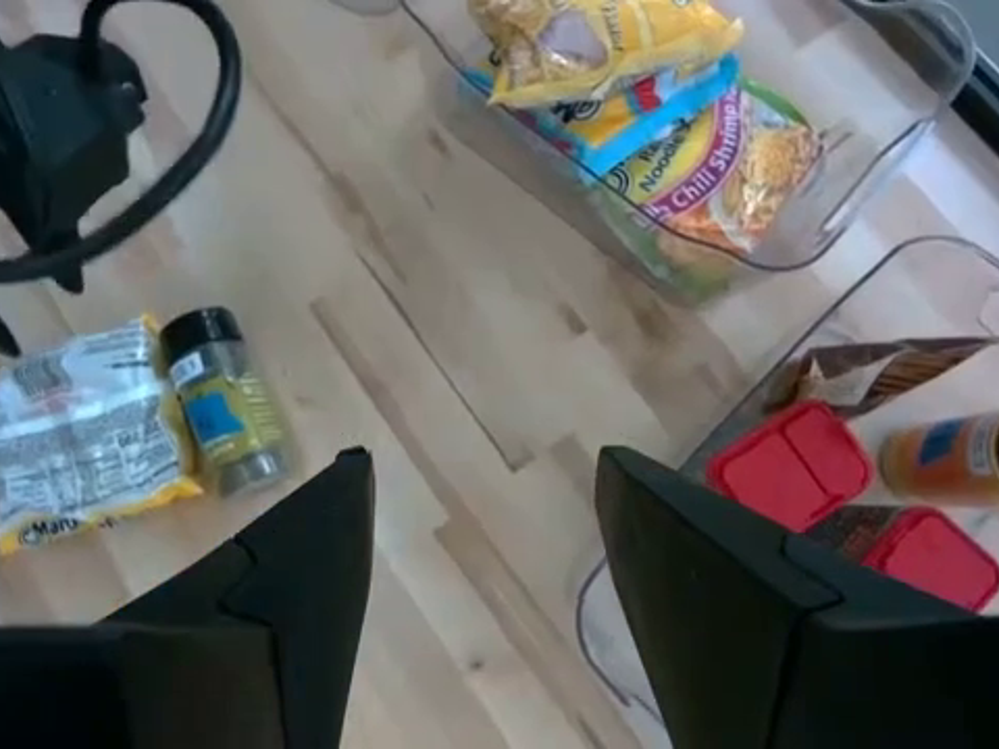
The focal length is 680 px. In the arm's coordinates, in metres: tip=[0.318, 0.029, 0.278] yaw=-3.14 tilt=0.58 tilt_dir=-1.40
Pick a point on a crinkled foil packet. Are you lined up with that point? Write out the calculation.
Crinkled foil packet: at (852, 375)
Spot straight below the gripper: (509, 507)
Error right in the picture ≈ 0.155 m
Error up in the picture ≈ 0.057 m
Picture right, in the arm's axes = (cos(yaw), sin(yaw)) = (cos(-3.14), sin(-3.14)) = (-1.000, -0.002)
Picture up, in the arm's axes = (-sin(yaw), cos(yaw)) = (0.002, -1.000)
Move = error right * picture right + error up * picture up = 0.155 * (-1.000, -0.002) + 0.057 * (0.002, -1.000) = (-0.155, -0.057) m
Target = tip + move = (0.318, 0.029) + (-0.155, -0.057) = (0.163, -0.028) m
Distance to move = sqrt((-0.155)^2 + (-0.057)^2) = 0.165 m
Lined up (within 0.02 m)? 0.165 >= 0.02, so no
